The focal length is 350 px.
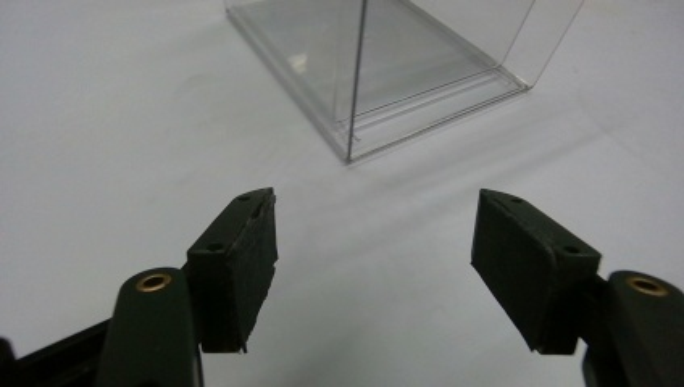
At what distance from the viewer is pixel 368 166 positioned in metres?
0.20

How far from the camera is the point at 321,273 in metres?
0.16

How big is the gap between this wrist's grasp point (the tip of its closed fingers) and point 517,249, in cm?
4.6

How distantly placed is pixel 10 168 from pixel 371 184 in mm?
188

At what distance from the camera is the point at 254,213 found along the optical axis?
8.5 centimetres

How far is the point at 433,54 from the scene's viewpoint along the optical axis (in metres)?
0.27

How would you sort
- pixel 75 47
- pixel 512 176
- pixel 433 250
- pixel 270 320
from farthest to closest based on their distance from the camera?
1. pixel 75 47
2. pixel 512 176
3. pixel 433 250
4. pixel 270 320

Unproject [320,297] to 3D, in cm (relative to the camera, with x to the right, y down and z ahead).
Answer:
(-0.9, 4.4, 15.0)

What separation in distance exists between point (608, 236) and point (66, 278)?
25.7cm

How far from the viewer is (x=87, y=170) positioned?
18.3cm

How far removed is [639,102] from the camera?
252mm

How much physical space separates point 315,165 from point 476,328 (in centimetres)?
11.3

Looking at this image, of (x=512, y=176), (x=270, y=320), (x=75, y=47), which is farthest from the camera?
(x=75, y=47)

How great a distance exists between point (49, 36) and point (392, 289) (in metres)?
0.30

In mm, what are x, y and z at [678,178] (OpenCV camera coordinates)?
(200, -9, 207)

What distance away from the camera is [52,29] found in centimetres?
25.9

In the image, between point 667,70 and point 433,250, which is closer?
point 433,250

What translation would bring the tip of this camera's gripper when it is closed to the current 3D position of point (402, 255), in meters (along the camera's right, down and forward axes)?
(0.019, 0.022, 0.051)

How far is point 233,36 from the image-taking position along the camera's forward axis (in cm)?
27.1

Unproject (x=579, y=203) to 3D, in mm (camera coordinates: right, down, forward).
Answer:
(130, 6, 191)

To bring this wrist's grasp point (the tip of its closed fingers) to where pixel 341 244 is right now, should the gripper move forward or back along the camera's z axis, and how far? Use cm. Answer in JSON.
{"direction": "forward", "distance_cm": 5.2}

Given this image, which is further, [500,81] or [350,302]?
[500,81]

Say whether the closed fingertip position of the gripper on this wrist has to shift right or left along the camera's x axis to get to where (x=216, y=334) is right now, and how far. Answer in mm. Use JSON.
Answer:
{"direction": "left", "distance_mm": 35}

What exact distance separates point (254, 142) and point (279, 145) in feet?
0.05

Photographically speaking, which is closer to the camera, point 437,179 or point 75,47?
point 437,179

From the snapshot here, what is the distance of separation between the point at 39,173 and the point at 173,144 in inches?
2.59

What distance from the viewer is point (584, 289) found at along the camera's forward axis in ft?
0.22
